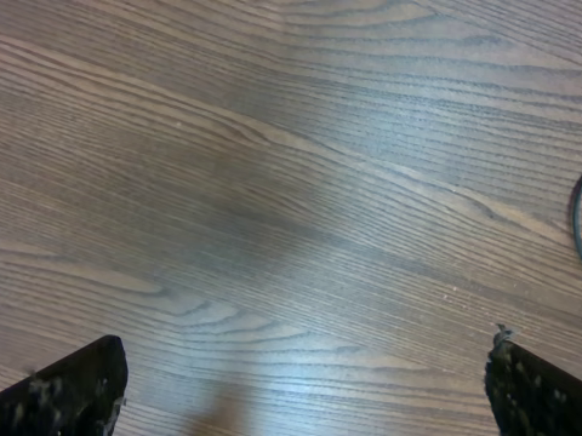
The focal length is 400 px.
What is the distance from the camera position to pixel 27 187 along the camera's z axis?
338 millimetres

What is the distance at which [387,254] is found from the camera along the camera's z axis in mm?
338

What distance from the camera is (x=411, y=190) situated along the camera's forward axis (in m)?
0.325

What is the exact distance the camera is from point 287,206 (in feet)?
1.094

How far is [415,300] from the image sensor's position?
1.133 ft

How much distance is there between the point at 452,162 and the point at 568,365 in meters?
0.225

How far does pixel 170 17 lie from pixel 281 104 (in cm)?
10.7

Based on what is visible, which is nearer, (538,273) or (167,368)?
(538,273)

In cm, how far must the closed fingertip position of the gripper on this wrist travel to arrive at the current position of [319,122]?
25.0

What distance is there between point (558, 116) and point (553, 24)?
71 millimetres

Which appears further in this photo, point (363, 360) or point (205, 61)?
point (363, 360)

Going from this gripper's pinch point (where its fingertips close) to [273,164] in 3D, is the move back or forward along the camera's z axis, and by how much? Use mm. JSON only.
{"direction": "forward", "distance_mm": 231}

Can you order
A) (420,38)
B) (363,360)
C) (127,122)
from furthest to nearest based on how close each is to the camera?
1. (363,360)
2. (127,122)
3. (420,38)

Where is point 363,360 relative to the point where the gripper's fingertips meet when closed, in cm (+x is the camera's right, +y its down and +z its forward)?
(6.3, 9.7, 26.4)

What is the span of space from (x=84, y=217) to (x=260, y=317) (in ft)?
0.568

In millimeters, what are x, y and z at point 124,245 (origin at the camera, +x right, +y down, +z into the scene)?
(-143, 23, 345)

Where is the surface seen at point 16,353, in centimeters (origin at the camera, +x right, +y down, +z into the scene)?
(-25.1, 12.4, 37.0)

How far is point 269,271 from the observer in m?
0.345

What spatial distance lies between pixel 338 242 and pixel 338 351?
0.103m

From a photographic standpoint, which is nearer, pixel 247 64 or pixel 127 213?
pixel 247 64

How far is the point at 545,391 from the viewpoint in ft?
0.230

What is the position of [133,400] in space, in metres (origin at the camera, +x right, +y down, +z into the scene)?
(-0.148, 0.172, 0.376)

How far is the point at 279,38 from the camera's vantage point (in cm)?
30.6

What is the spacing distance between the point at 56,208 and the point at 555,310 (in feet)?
1.466

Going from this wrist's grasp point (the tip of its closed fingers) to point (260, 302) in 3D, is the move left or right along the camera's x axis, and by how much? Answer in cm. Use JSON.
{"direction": "left", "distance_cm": 3.1}

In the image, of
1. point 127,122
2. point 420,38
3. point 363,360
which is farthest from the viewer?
point 363,360

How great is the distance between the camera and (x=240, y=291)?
13.75 inches
